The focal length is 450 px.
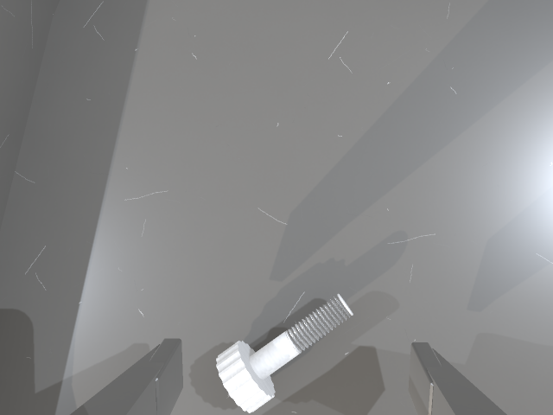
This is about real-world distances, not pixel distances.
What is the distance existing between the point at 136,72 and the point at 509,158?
0.428 feet

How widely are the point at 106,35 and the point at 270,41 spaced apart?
0.196 feet

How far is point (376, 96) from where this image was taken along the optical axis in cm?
15.0

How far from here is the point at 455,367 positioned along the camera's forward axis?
5.34 inches

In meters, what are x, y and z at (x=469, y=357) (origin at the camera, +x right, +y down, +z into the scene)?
(0.060, 0.046, 0.135)

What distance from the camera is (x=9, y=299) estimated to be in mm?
158

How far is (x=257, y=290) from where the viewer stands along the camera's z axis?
147mm

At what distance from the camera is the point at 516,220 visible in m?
0.138

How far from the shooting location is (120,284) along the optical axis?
0.503ft

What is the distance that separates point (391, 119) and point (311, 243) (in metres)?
0.049

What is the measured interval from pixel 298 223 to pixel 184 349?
5.5cm

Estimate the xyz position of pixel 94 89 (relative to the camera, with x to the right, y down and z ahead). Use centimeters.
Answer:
(-6.4, -4.2, 16.4)

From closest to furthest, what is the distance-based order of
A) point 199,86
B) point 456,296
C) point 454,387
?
point 454,387, point 456,296, point 199,86

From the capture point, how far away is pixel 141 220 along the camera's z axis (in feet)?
0.509

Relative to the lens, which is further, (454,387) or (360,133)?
(360,133)

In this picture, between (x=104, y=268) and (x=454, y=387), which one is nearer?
(x=454, y=387)

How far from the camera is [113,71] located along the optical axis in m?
0.163
